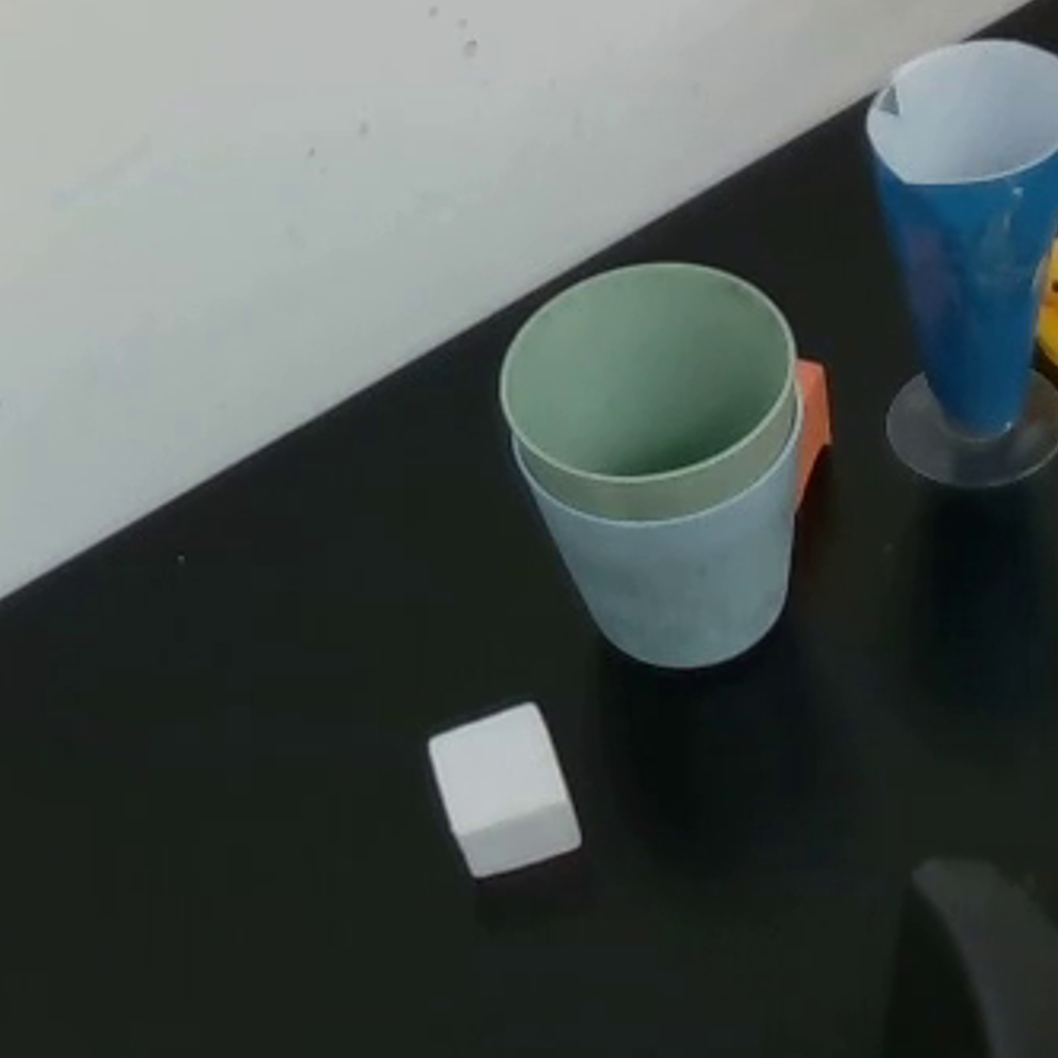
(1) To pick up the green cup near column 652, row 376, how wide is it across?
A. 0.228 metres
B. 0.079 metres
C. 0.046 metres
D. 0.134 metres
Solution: B
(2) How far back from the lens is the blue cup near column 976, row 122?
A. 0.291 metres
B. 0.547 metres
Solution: B
